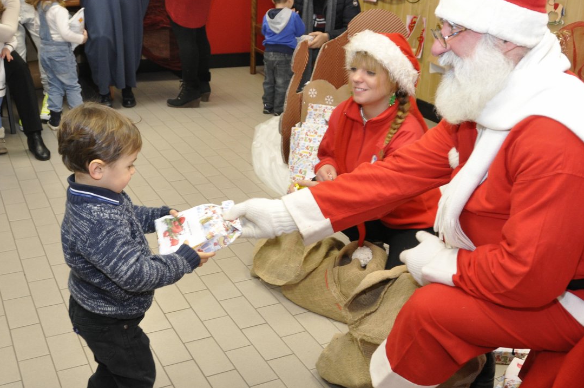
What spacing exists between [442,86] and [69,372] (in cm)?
176

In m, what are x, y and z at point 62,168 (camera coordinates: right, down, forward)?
(-1.54, -0.17, 4.55)

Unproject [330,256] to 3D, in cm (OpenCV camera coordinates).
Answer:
(18, 29, 300)

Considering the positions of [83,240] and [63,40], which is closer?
[83,240]

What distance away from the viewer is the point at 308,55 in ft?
15.4

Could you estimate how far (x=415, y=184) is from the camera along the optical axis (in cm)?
235

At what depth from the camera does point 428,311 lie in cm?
185

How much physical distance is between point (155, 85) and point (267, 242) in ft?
13.1

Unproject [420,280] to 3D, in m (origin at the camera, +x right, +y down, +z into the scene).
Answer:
(0.41, 0.27, 2.05)

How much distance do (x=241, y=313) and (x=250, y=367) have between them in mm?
404

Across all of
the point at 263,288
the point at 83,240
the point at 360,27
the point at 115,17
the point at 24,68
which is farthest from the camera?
the point at 115,17

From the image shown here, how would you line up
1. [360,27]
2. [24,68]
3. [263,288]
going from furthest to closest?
[24,68] → [360,27] → [263,288]

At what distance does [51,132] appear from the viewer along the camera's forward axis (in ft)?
17.5

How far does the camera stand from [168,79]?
700cm

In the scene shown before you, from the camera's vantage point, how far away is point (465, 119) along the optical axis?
6.50ft

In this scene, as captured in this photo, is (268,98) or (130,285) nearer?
(130,285)

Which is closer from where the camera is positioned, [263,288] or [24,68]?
[263,288]

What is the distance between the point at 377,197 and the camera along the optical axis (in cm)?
234

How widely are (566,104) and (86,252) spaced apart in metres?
1.37

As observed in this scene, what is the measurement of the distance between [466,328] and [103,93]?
4.72 m

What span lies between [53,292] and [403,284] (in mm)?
1659

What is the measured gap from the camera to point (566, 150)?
164cm

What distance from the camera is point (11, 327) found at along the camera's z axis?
112 inches
